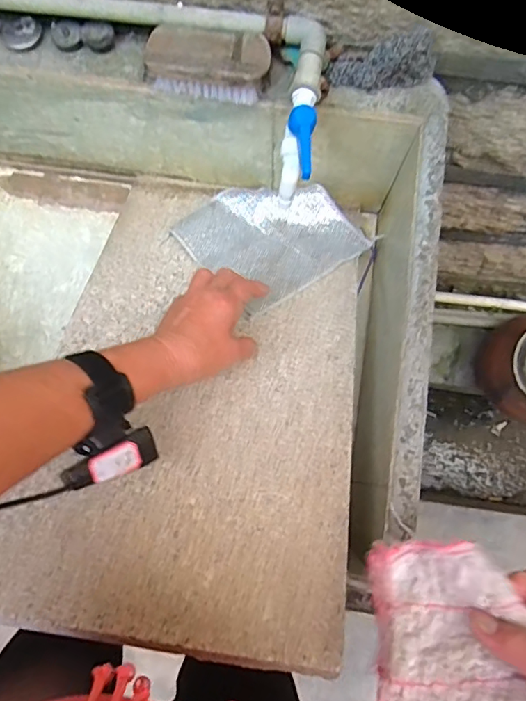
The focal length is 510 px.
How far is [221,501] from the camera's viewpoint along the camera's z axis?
0.45 m

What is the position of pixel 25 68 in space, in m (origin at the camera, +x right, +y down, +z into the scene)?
(-0.264, -0.313, 0.570)

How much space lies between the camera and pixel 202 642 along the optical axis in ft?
1.28

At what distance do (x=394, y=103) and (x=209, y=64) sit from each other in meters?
0.20

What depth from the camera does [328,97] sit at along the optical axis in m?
0.56

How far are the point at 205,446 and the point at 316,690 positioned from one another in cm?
96.3

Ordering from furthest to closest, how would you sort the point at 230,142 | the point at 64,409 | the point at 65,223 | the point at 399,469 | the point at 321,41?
the point at 65,223, the point at 230,142, the point at 321,41, the point at 399,469, the point at 64,409

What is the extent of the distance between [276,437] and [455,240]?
0.73 meters

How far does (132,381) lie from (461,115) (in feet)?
1.77

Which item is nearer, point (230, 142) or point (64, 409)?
point (64, 409)

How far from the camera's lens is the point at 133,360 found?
39.0 centimetres

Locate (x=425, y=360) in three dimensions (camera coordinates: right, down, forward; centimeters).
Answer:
(15.5, 1.0, 48.8)

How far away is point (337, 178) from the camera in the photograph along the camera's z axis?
0.66 m

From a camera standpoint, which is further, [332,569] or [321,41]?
[321,41]

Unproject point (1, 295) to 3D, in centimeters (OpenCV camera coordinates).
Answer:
(-35.9, -7.5, 70.5)

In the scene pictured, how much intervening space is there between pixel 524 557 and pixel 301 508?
982 mm

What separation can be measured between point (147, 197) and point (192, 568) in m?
0.48

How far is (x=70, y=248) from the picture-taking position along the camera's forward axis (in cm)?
71.5

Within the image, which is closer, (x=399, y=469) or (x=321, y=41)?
(x=399, y=469)

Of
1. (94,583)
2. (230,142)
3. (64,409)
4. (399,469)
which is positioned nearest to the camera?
(64,409)

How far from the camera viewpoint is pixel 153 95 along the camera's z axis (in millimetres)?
565

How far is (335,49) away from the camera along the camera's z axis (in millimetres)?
553

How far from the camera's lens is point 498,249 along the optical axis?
3.413 feet
